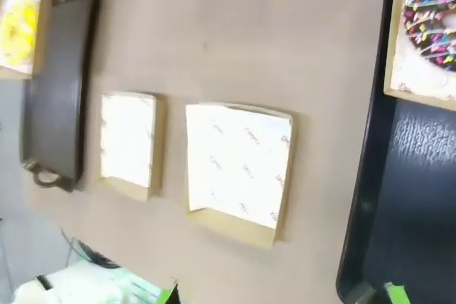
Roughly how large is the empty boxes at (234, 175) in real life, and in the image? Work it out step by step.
Real size ≈ 15.0 cm
Opposite edges: (228, 235), (242, 104)
Apparent size = √((242 - 228)² + (235 - 104)²) = 132 px
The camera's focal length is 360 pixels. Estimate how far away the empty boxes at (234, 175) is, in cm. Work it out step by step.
Distance from the camera = focal length × real size / apparent size = 360 × 15.0 / 132 = 40.9 cm
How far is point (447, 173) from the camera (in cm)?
30.3
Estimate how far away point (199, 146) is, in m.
0.411
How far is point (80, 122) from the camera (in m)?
0.552
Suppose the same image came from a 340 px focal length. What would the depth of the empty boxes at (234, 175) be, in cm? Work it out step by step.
Distance from the camera = focal length × real size / apparent size = 340 × 15.0 / 132 = 38.6 cm
